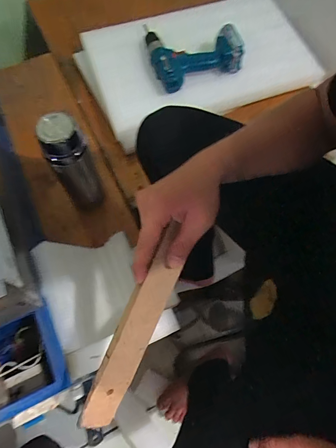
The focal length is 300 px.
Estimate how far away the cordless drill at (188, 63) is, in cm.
75.4
